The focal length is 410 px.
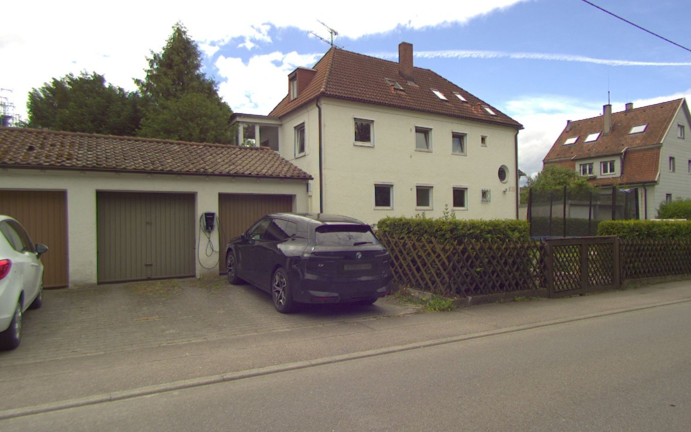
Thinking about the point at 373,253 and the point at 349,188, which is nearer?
the point at 373,253

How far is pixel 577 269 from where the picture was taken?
10.3m

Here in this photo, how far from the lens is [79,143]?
10351 mm

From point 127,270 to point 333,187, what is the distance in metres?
10.0

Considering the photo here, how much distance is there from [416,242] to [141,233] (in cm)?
663

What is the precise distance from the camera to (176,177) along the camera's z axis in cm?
1015

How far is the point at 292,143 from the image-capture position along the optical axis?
20381 mm

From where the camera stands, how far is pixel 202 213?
33.9ft

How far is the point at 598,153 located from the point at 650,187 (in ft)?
15.8

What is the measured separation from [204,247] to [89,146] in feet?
12.7

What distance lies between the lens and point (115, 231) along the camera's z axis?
9.62m

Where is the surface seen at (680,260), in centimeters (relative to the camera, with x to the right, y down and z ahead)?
(1047, 134, 1333)

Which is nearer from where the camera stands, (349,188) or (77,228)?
(77,228)

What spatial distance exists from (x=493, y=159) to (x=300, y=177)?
15.7m

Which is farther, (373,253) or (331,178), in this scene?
(331,178)

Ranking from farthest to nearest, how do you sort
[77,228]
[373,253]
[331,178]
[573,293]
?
1. [331,178]
2. [573,293]
3. [77,228]
4. [373,253]

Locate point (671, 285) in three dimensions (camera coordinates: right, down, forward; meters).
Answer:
(8.35, 1.72, 10.90)

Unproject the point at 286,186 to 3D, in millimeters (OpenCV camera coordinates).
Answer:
(-1687, -804, 11764)

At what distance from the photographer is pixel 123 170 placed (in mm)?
9444

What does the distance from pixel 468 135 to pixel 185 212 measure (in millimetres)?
17017

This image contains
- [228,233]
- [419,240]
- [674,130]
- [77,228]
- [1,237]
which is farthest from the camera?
[674,130]

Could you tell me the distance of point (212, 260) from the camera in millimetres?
10629

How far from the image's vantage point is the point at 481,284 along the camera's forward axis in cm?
846
